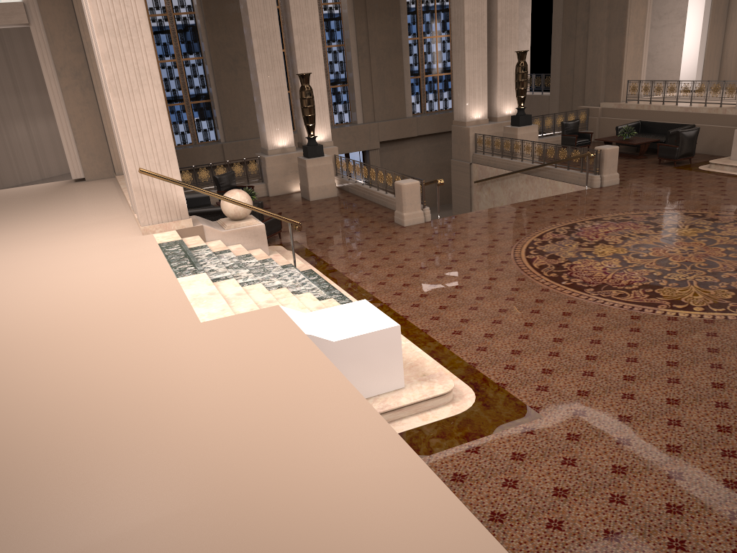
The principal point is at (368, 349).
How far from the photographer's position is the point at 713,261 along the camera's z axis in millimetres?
9087

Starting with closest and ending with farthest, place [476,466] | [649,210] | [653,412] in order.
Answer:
[476,466]
[653,412]
[649,210]

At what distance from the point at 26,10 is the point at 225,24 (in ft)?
28.3

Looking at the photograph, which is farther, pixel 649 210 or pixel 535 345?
pixel 649 210

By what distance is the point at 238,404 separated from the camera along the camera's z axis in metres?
4.48

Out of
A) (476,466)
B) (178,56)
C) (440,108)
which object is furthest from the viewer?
(440,108)

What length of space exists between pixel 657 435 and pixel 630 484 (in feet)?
2.48

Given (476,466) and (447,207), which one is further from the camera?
(447,207)

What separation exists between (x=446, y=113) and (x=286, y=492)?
76.9 feet

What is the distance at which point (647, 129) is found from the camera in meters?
17.6

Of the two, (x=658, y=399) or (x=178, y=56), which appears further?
(x=178, y=56)

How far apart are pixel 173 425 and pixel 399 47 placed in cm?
2216

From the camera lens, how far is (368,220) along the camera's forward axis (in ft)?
42.5

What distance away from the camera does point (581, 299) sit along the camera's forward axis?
825 centimetres

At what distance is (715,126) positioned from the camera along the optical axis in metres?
15.8

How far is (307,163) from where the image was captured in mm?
14859

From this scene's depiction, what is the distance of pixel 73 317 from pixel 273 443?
3.51 metres

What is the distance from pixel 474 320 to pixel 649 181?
8.56 metres

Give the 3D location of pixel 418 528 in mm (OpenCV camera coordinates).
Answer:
(250, 898, 3173)

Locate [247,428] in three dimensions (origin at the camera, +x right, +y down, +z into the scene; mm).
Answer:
(-800, 519, 4182)

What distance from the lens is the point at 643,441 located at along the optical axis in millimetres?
5313

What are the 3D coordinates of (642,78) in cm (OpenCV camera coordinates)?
(854, -843, 1978)

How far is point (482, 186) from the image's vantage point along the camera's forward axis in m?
17.8
